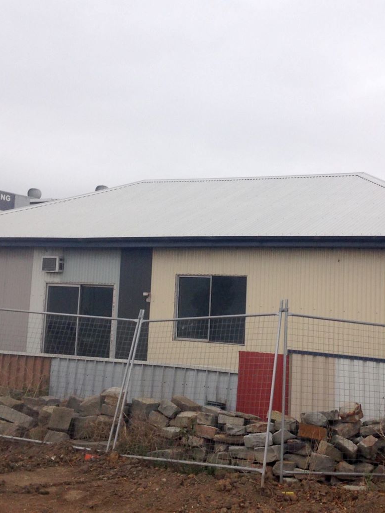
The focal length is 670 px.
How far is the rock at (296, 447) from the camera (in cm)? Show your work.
Opposite edges: (284, 445), (312, 451)
True size: about 32.9 cm
Size in the image = sqrt((312 - 284)^2 + (451 - 445)^2) = 29 px
Distance from the camera = focal length * true size / size in the image = 670 * 32.9 / 29 = 760.1 cm
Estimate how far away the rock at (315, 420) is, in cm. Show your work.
Opposite edges: (299, 416), (327, 420)
True size: about 34.2 cm
Size in the image = sqrt((327 - 299)^2 + (420 - 416)^2) = 28 px
Distance from the camera = focal length * true size / size in the image = 670 * 34.2 / 28 = 818.4 cm
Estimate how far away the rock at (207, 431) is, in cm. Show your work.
Opposite edges: (194, 429), (216, 433)
True size: about 28.7 cm
Size in the image = sqrt((216 - 194)^2 + (433 - 429)^2) = 22 px
Distance from the camera = focal length * true size / size in the image = 670 * 28.7 / 22 = 874.0 cm
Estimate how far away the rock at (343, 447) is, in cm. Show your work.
Opposite edges: (334, 435), (356, 458)
True size: about 38.3 cm
Size in the image = sqrt((356 - 334)^2 + (458 - 435)^2) = 32 px
Distance from the camera = focal length * true size / size in the image = 670 * 38.3 / 32 = 801.9 cm
